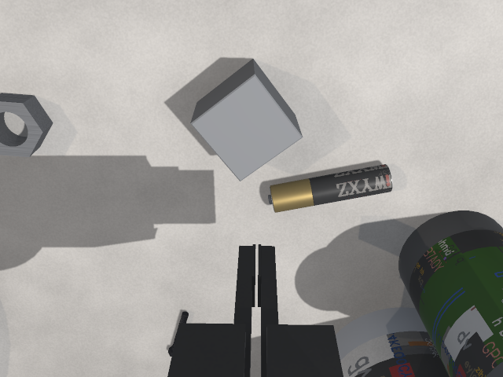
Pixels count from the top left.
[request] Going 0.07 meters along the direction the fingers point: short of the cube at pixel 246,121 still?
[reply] no
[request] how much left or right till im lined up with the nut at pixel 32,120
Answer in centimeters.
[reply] left by 7.5 centimeters
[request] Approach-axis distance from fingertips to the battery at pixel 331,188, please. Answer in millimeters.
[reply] 45 millimeters
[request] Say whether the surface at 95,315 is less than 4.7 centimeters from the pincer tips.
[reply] no
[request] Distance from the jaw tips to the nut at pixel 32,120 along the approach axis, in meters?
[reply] 0.041 meters
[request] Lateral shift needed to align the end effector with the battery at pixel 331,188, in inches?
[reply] right by 1.1 inches
